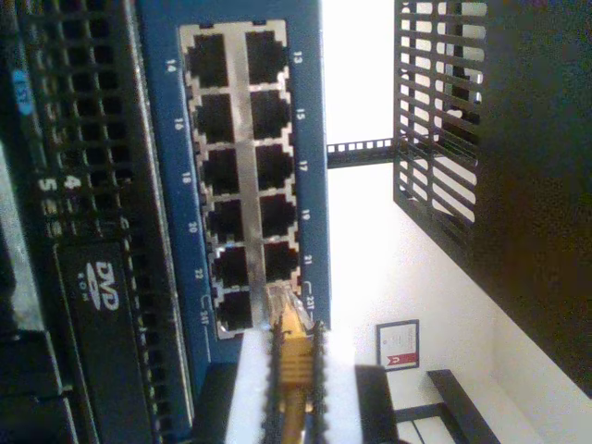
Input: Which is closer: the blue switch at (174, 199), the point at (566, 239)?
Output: The blue switch at (174, 199) is closest.
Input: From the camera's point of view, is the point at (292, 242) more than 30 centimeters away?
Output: Nope
